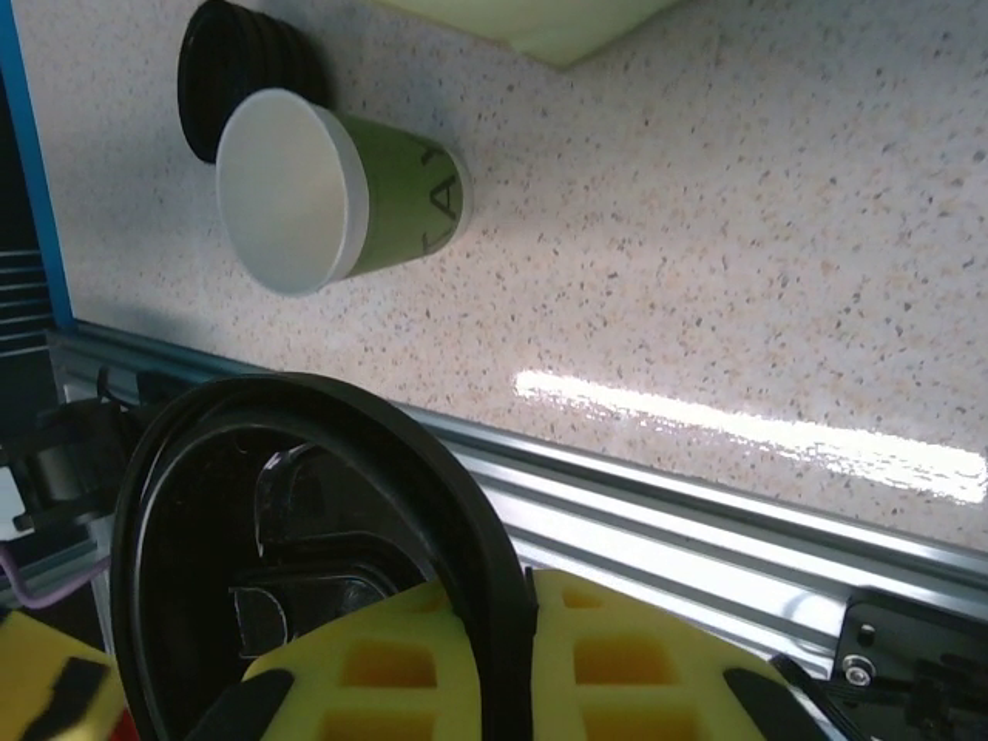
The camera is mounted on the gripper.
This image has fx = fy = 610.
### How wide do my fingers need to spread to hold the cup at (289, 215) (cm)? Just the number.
8.1

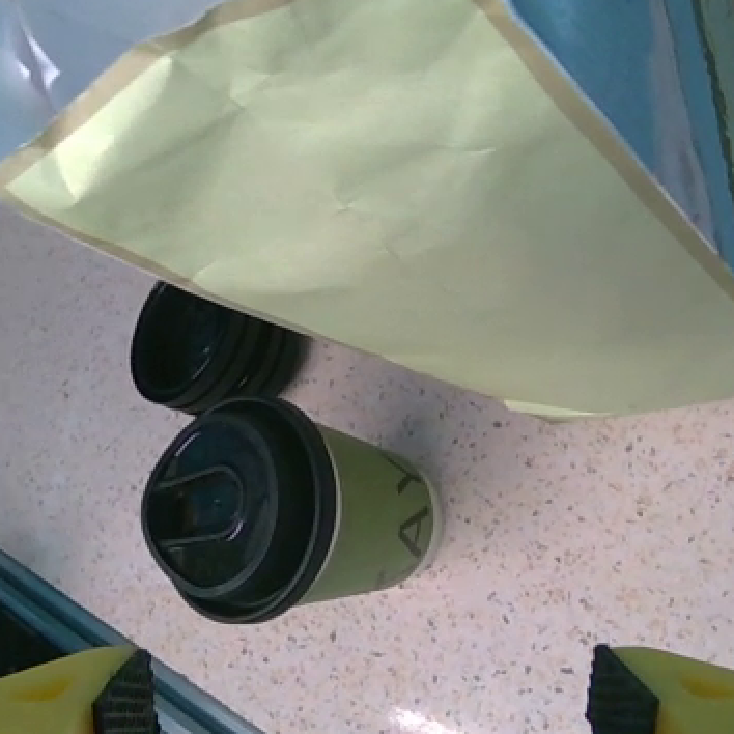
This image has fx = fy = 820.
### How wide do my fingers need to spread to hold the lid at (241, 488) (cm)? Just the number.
7.9

